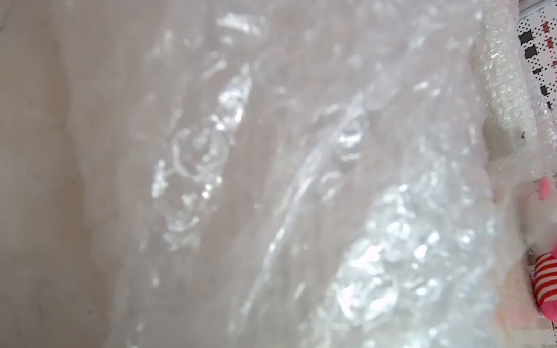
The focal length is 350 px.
> Please report the distance between the lens and the spot at (x=534, y=267). Answer in millimeters. Tell me briefly.
Roughly 464 mm.
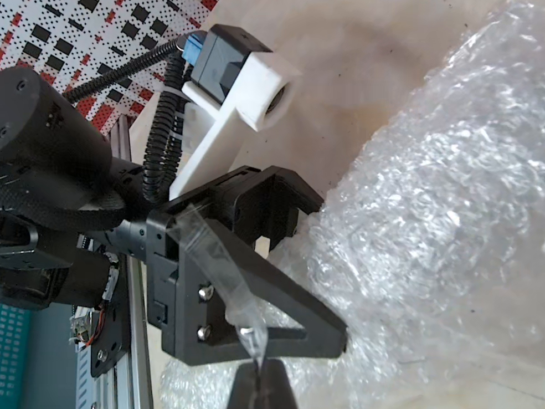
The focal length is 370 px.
> Please report the distance between the lens and the spot at (x=125, y=366). Answer in millimeters. Tell me briefly.
Roughly 390 mm.
